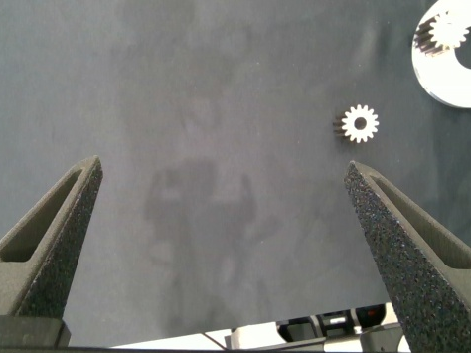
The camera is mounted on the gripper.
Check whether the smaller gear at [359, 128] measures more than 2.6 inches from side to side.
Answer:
No
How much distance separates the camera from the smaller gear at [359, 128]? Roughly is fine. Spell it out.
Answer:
Fifteen inches
